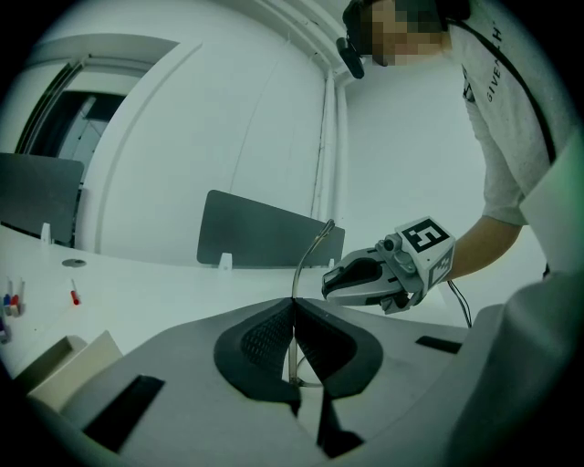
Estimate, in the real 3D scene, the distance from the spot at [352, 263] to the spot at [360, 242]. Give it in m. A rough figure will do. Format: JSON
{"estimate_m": 0.83}
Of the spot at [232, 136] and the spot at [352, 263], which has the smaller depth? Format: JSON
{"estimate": "spot at [352, 263]"}
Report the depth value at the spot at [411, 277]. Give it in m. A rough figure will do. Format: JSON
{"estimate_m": 0.15}
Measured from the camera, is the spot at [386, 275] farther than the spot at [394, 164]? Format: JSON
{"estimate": false}
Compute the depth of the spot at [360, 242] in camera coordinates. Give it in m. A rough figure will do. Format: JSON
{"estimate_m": 0.94}
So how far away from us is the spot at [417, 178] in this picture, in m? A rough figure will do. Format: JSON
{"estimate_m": 0.73}
